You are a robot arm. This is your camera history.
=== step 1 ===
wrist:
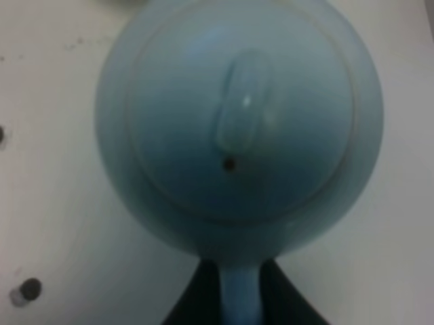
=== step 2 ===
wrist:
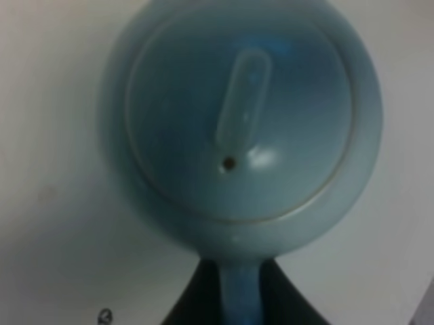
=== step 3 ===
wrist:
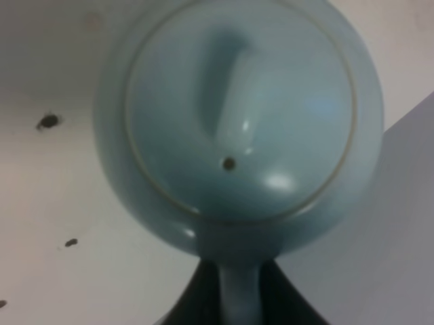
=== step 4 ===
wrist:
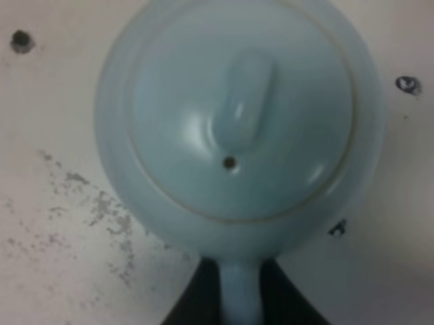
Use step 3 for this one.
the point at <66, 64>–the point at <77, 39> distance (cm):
1.3
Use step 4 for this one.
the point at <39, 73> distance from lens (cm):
18.9
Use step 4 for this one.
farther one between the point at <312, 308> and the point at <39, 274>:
point at <39, 274>
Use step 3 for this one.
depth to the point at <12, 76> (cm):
17.3
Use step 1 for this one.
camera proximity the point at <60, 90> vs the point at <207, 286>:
point at <207, 286>
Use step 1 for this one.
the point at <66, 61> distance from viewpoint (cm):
18.6
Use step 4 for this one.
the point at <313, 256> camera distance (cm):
18.7
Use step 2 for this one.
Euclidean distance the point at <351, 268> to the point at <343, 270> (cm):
0.7
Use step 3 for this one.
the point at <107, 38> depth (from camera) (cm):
17.4
